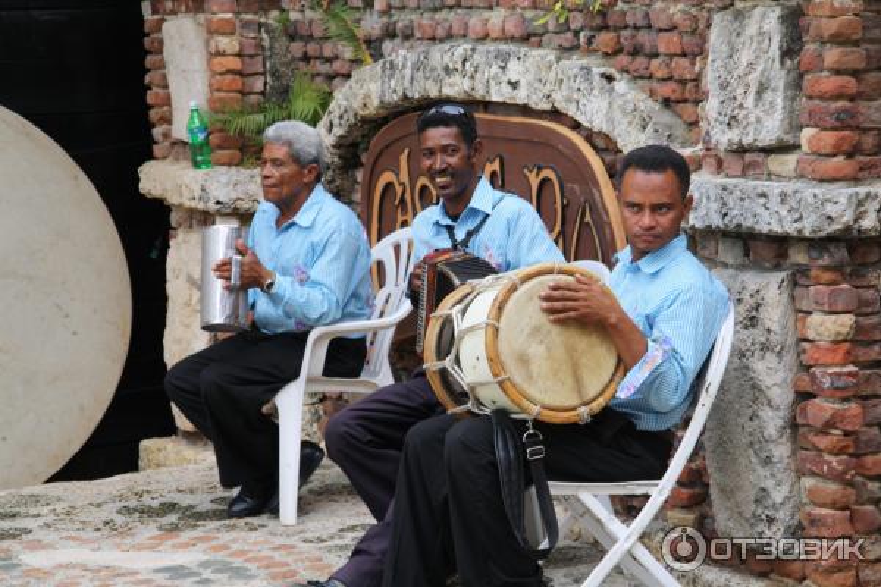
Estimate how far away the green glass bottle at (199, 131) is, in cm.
1280.8
